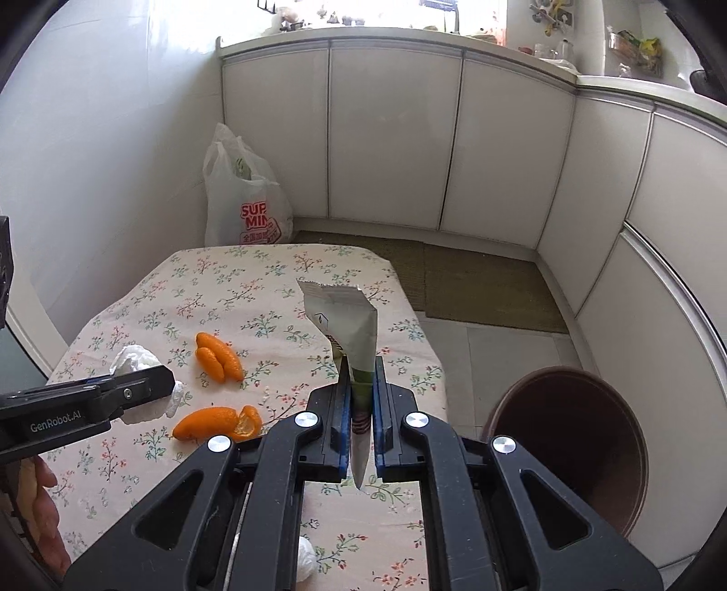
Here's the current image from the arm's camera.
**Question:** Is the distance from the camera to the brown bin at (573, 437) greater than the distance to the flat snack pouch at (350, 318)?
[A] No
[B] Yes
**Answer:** B

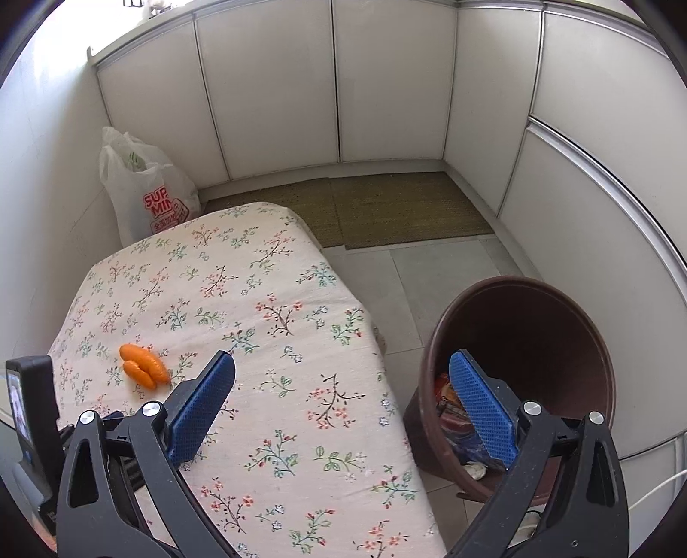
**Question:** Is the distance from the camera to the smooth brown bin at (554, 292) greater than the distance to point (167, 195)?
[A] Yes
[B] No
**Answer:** B

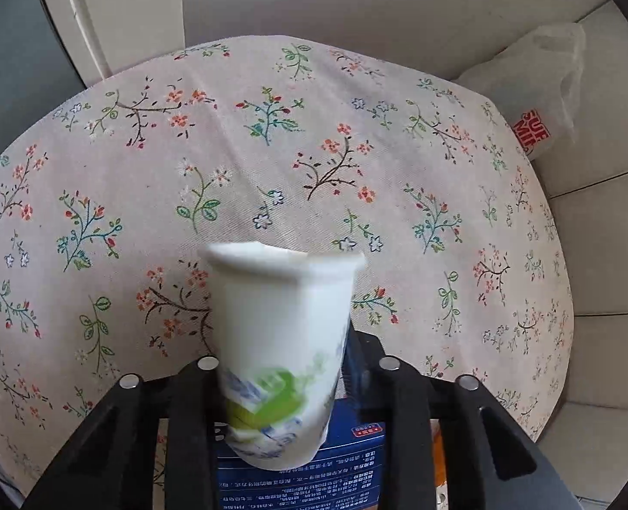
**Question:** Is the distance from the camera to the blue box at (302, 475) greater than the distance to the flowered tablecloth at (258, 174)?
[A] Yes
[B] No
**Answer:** B

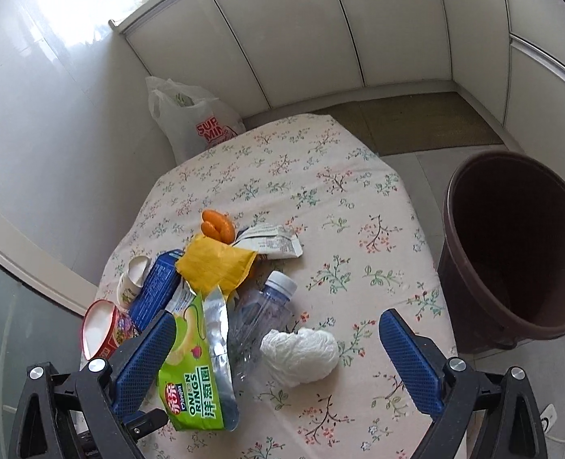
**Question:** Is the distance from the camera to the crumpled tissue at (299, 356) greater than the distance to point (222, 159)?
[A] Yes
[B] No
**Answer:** B

